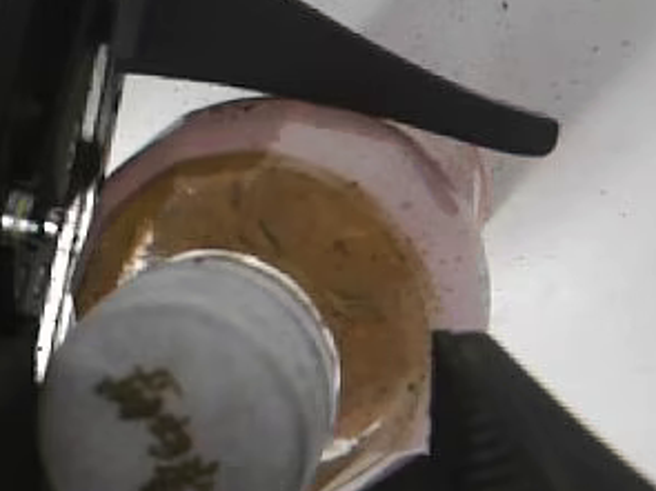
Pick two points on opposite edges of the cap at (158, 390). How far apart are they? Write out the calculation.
Real size ≈ 2.9 cm
Opposite edges: (67, 336), (309, 481)
Size in pixels = √((309 - 67)² + (481 - 336)²) = 282 px
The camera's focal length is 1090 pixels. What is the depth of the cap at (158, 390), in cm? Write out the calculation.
Depth = focal length × real size / size in pixels = 1090 × 2.9 / 282 = 11.2 cm
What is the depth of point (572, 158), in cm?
30.4
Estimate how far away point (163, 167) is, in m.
0.158
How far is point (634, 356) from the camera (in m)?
0.309
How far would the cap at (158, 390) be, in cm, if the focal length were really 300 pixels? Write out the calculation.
Depth = focal length × real size / size in pixels = 300 × 2.9 / 282 = 3.1 cm
